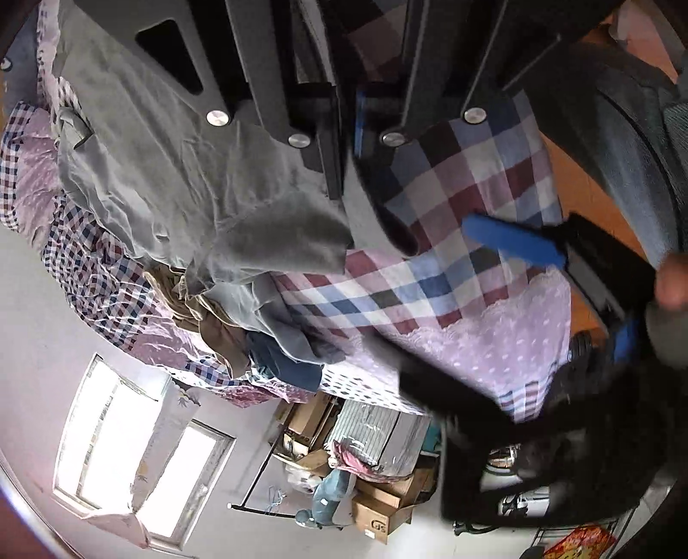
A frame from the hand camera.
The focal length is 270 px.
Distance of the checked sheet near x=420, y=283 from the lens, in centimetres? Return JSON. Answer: {"answer_cm": 20.8}
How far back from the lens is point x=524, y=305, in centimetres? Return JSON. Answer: {"answer_cm": 21.4}
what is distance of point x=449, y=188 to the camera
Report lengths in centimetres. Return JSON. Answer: {"answer_cm": 16.1}
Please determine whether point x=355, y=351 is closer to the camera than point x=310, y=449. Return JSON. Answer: {"answer": true}
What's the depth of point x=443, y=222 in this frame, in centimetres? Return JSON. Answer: {"answer_cm": 17.5}
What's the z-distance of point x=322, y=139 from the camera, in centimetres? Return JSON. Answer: {"answer_cm": 8.2}
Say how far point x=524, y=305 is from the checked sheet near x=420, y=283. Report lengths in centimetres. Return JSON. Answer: {"answer_cm": 11.7}
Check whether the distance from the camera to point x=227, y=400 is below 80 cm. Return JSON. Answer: {"answer": false}
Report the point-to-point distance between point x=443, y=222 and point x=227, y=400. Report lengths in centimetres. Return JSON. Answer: {"answer_cm": 140.4}
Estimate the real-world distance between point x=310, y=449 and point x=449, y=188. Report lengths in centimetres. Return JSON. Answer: {"answer_cm": 152.0}
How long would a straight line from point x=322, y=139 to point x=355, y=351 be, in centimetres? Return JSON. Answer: {"answer_cm": 30.7}
